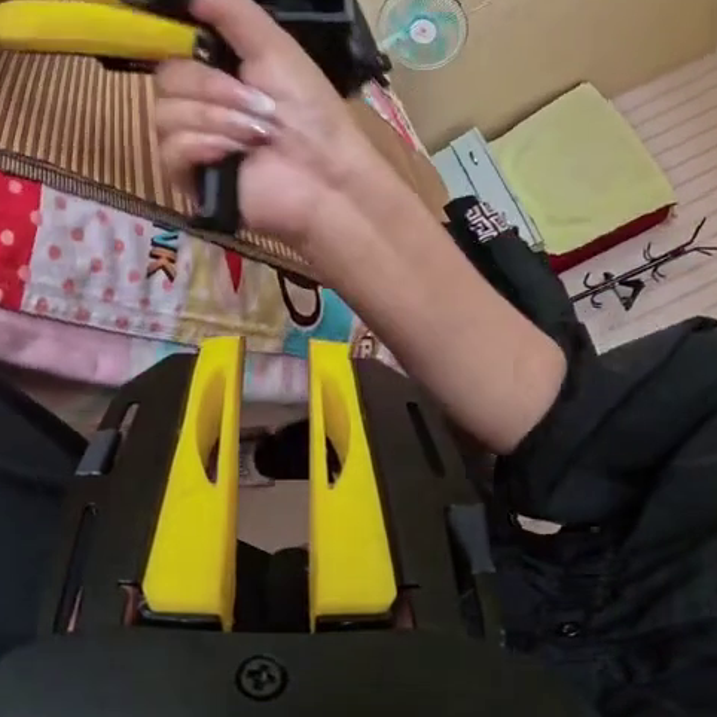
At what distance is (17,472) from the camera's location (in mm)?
168

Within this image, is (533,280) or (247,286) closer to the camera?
(247,286)

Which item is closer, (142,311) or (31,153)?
(31,153)

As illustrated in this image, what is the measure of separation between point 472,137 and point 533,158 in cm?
49.3

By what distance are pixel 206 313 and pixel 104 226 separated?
123mm

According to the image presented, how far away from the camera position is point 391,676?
1.90 inches

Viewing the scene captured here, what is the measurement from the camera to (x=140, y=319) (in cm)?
31.4

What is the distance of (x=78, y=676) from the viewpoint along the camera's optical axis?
3.8 centimetres

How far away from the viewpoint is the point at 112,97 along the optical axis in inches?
12.17

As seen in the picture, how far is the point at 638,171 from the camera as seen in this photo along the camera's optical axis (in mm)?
2529

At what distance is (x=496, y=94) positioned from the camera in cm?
266.8

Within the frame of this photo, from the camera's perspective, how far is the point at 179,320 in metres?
0.345

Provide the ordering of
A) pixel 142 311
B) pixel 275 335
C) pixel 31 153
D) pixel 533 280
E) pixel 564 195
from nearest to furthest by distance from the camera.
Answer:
pixel 31 153, pixel 142 311, pixel 275 335, pixel 533 280, pixel 564 195

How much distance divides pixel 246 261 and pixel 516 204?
290.3 cm

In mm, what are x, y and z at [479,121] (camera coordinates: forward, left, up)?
(2901, -993, 1798)

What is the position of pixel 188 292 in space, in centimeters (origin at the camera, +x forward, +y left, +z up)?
(34.8, 15.0, 6.0)

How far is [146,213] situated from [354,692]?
14.08 inches

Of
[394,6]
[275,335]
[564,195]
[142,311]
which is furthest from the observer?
[564,195]

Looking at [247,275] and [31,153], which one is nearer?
[31,153]

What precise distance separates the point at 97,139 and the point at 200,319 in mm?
188

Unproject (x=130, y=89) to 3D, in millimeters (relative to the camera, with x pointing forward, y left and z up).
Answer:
(336, 225, 282)

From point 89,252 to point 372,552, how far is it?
30.0cm

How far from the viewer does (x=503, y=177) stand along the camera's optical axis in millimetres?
2859
